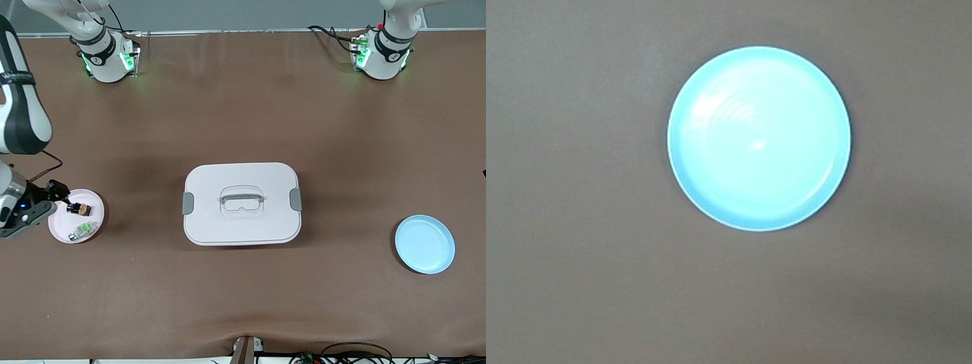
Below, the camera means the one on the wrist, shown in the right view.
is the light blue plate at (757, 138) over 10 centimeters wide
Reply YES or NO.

YES

